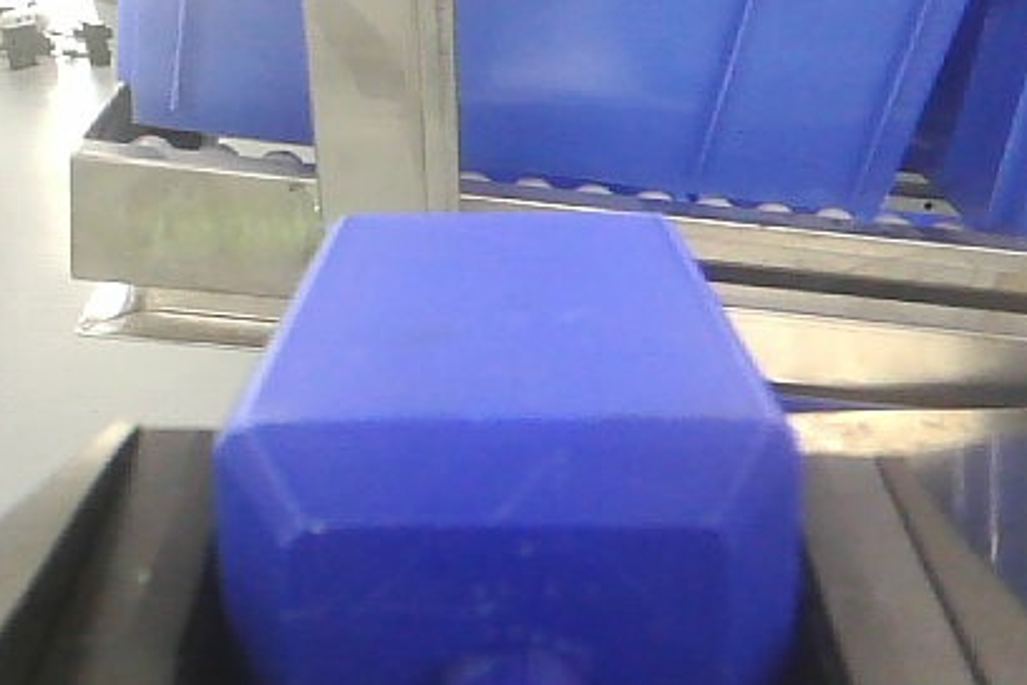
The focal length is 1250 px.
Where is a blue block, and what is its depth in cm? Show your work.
Location: (509, 462)
Endpoints: (222, 561), (799, 561)
Size in pixels = 799 − 222 = 577 px
Actual size ≈ 4.1 cm
Depth = focal length × actual size / size in pixels = 1250 × 4.1 / 577 = 8.9 cm
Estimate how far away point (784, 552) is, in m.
0.088
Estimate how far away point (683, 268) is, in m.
0.115
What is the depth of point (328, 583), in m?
0.083
